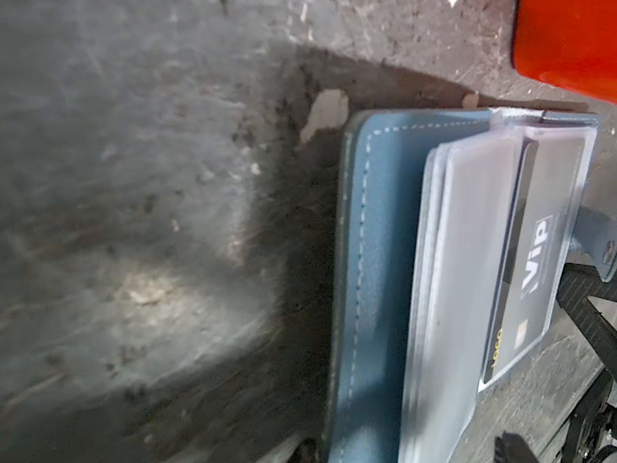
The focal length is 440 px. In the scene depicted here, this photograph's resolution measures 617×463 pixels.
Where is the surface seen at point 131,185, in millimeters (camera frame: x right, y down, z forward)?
(-24, -7, 72)

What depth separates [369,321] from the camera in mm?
96

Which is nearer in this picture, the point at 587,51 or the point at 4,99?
the point at 4,99

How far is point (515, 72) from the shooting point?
126 mm

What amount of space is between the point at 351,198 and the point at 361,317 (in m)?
0.025

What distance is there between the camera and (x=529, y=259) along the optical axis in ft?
0.488

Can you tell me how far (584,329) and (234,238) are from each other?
0.183 metres

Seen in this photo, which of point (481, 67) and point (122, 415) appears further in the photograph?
point (481, 67)

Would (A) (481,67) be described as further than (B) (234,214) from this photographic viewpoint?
Yes

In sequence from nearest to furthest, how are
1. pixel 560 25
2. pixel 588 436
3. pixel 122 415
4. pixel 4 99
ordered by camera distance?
pixel 4 99
pixel 122 415
pixel 560 25
pixel 588 436

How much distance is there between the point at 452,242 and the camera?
0.317ft

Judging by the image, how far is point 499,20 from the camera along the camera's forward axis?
11.4cm

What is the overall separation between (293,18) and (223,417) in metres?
0.073

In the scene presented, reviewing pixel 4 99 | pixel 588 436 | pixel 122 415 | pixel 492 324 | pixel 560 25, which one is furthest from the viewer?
pixel 588 436

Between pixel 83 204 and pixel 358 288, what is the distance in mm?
48

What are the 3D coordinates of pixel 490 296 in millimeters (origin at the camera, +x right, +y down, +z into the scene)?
(60, 20, 133)

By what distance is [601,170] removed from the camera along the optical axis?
0.204 m

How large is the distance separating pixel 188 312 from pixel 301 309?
2.5cm

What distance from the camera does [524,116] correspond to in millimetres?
131

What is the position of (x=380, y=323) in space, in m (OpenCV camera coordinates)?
(0.017, 0.019, 0.098)

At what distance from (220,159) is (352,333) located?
0.137 ft

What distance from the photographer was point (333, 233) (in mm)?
98

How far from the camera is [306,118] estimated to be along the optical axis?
86 mm
